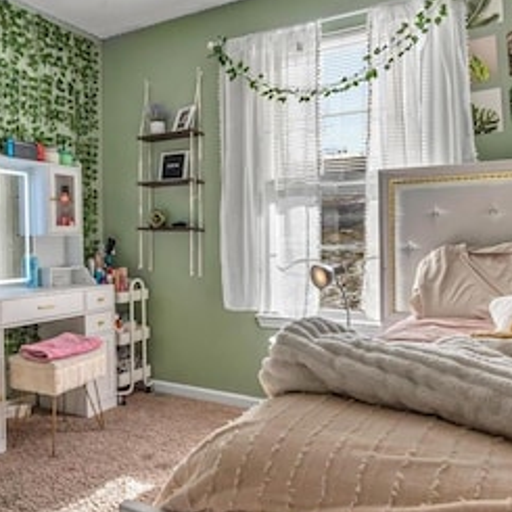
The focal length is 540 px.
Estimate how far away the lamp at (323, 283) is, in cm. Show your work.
Opposite edges: (309, 267), (352, 320)
Real size ≈ 33.8 cm
Apparent size = √((352 - 309)² + (320 - 267)²) = 68 px
Depth = focal length · real size / apparent size = 540 · 33.8 / 68 = 268.4 cm
